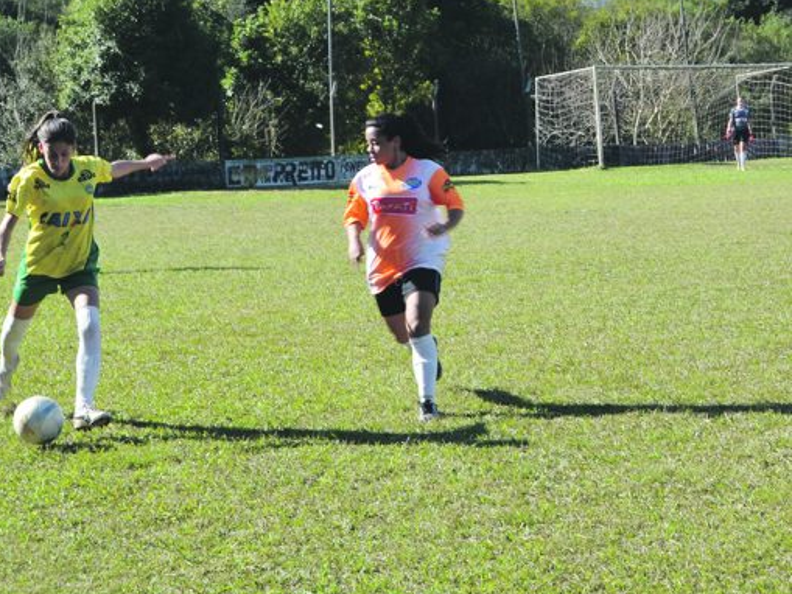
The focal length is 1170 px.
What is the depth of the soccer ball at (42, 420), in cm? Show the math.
Edge pixels: (12, 420), (65, 420)
Actual size ≈ 32.1 cm
Size in the image = 65 − 12 = 53 px
Depth = focal length × actual size ÷ size in the image = 1170 × 32.1 ÷ 53 = 708.6 cm
